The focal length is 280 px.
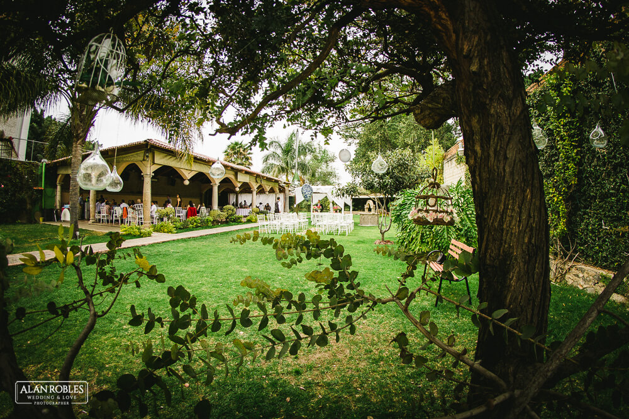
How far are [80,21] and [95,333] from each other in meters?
3.50

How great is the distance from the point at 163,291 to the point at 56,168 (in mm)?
20176

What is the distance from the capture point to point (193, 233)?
13.6 meters

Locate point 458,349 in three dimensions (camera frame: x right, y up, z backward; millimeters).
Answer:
(1631, -1592, -3137)

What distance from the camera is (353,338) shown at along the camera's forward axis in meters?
3.51

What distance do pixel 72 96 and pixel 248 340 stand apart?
311 centimetres

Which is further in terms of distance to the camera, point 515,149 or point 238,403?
point 238,403

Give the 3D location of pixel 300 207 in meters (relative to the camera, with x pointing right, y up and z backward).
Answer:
(-2.06, 0.29, -42.06)

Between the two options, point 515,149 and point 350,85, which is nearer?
point 515,149

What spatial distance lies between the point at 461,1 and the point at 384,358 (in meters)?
3.18

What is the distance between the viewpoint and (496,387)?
3.81ft

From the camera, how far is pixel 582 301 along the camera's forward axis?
4.57 metres

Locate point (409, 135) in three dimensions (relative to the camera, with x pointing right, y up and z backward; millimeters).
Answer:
(7791, 6109, -22750)

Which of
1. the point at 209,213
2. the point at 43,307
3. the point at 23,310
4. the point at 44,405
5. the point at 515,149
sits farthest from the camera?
the point at 209,213

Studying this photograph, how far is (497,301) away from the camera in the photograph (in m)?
1.37

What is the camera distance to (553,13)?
7.26 ft

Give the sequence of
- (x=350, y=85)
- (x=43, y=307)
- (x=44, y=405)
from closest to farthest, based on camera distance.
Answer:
(x=44, y=405), (x=350, y=85), (x=43, y=307)

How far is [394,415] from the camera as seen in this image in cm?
221

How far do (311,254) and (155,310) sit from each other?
12.8 ft

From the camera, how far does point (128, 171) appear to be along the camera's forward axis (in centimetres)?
1930

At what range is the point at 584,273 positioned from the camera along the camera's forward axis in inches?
214

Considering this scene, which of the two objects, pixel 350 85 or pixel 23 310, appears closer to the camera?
pixel 23 310

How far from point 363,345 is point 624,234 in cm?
552
